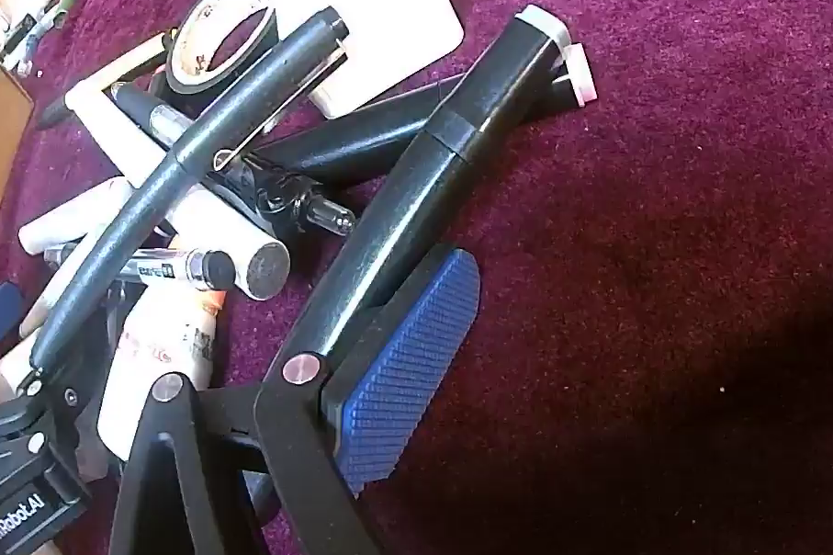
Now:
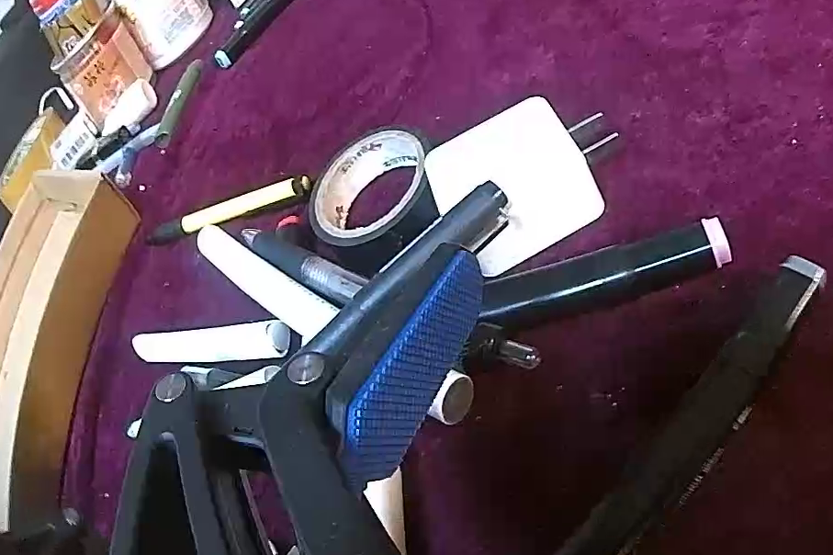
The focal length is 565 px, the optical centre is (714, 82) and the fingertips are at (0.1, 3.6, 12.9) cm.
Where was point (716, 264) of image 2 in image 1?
[577, 101]
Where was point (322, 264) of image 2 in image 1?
[169, 112]
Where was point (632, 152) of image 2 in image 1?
out of view
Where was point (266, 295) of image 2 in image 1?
[119, 152]
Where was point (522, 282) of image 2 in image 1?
[350, 123]
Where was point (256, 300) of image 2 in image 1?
[111, 160]
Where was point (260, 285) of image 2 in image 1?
[116, 143]
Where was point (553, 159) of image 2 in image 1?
out of view
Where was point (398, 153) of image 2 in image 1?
out of view
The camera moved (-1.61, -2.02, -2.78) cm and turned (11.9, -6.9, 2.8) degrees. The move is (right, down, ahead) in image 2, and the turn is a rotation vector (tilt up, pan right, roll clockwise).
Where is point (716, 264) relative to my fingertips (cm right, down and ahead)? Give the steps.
Match in image 1: (577, 101)
Lens distortion: small
Without the rotation = (577, 101) rotated by (-11.9, 6.9, -2.8) degrees = (649, 225)
Shift in x = 649 - 716 = -67 px
Pixels from centre = 649 - 714 = -65 px
Depth = (focal length · move right - pixels from centre · move ahead) / shift = (565 · (-1.61) - (-65) · (-2.78)) / (-67) = (-909.65 - 180.7) / (-67) = -1090.35 / (-67) = 16.3 cm
Right of the camera ≈ 0.1 cm
Down from the camera ≈ 5.4 cm
From the fingertips = (right, down, depth) - fingertips = (0.1, 5.4, 16.3) - (0.1, 3.6, 12.9) = (0.0, 1.8, 3.4) cm
Would the fingertips close on that exact spot? no
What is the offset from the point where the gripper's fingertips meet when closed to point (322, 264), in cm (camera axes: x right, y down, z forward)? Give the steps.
Match in image 1: (169, 112)
Lens distortion: too large to triangulate
Depth ≈ 14.6 cm
Right of the camera ≈ -12.9 cm
Down from the camera ≈ 6.0 cm
From the fingertips = (right, down, depth) - fingertips = (-12.9, 6.0, 14.6) - (0.1, 3.6, 12.9) = (-13.0, 2.4, 1.7) cm
Would the fingertips close on that exact spot? no
